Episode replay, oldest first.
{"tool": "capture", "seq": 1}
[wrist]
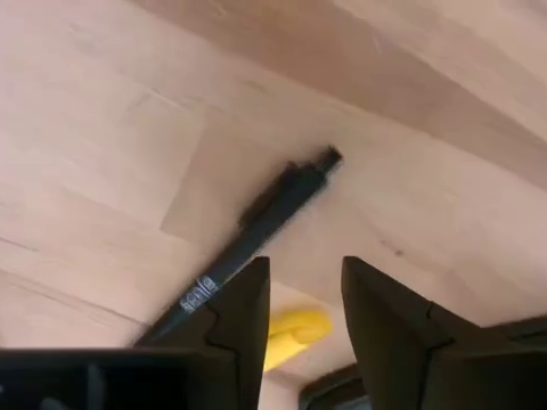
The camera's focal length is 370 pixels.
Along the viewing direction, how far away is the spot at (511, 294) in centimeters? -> Approx. 14.6 cm
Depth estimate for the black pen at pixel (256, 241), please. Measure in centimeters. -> Approx. 13.3 cm
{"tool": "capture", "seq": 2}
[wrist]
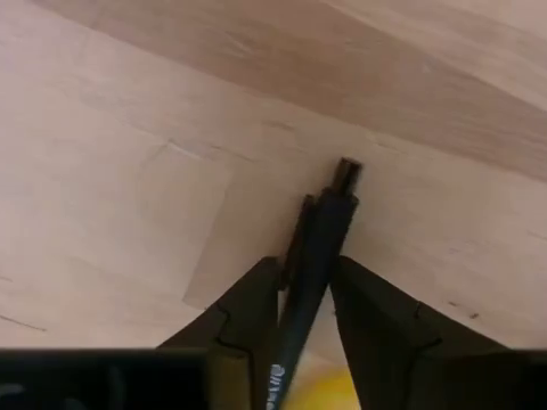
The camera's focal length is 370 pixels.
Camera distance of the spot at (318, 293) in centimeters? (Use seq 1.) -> Approx. 14.8 cm
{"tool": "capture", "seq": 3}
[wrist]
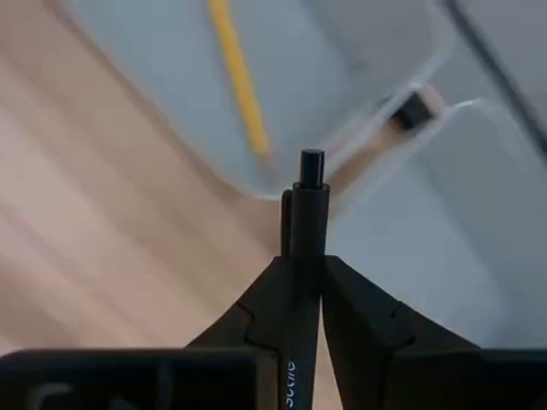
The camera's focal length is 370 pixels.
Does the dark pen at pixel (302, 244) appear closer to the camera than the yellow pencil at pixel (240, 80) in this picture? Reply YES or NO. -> YES
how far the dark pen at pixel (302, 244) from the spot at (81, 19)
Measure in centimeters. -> Approx. 20.3 cm
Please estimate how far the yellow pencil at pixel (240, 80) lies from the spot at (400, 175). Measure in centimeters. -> Approx. 13.1 cm
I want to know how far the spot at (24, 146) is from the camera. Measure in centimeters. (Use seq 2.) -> Approx. 9.4 cm
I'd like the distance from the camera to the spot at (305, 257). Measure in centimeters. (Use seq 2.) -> Approx. 9.6 cm
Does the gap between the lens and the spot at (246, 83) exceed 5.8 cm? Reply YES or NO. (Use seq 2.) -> YES
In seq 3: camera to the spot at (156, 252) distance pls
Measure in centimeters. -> Approx. 22.4 cm
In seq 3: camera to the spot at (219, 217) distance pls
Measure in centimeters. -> Approx. 23.4 cm
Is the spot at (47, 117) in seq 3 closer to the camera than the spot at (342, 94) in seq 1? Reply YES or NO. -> NO
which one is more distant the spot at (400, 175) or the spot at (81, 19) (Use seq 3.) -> The spot at (400, 175)
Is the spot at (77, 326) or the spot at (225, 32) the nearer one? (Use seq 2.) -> The spot at (225, 32)
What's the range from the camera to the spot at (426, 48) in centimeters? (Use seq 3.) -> Approx. 18.9 cm
